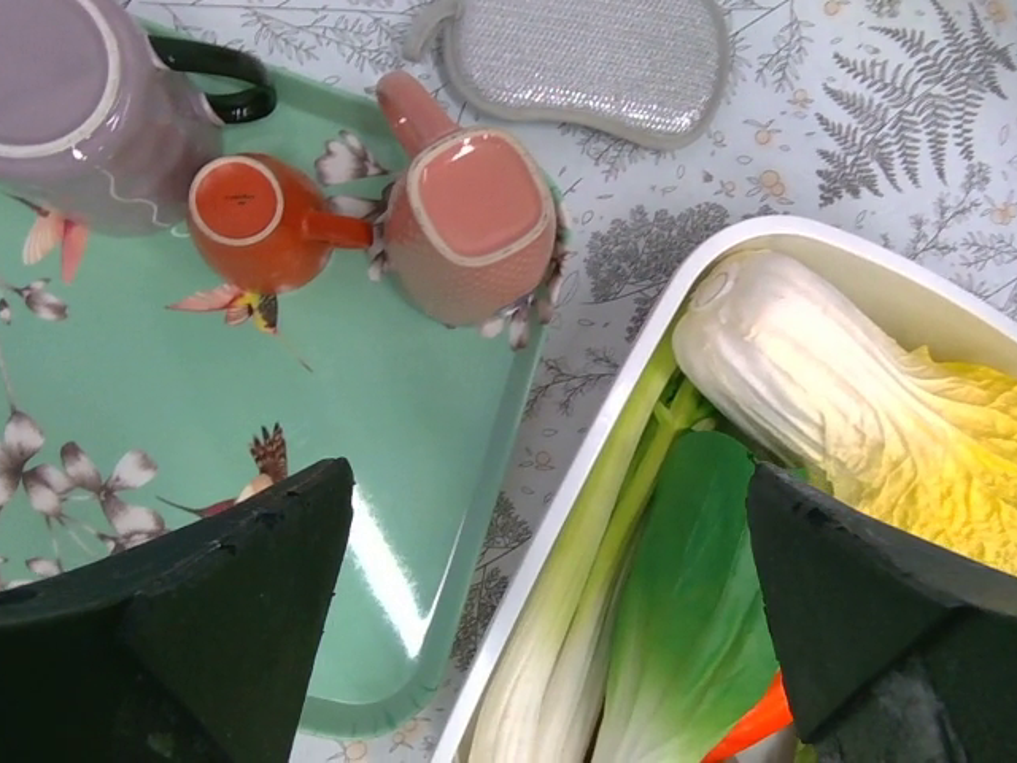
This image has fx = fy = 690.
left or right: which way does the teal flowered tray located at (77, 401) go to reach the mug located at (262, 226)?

Right

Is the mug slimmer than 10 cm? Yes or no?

Yes

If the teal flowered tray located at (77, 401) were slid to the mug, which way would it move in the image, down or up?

Up

